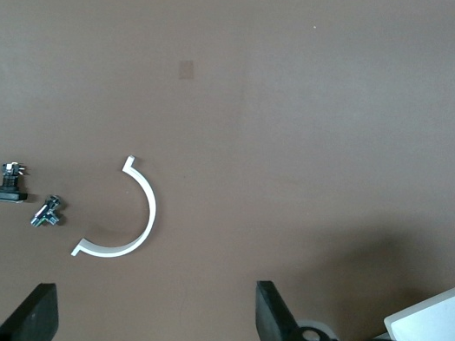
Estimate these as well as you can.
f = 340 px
In this picture, the white curved strip seen at (96, 250) is left of the gripper or right? Tell me briefly.

I'd say left.

Along the tool's pointing axis, how far past the tip is the white curved strip seen at (96, 250) in centimetres? Tell me briefly.

39.3 cm along the approach axis.

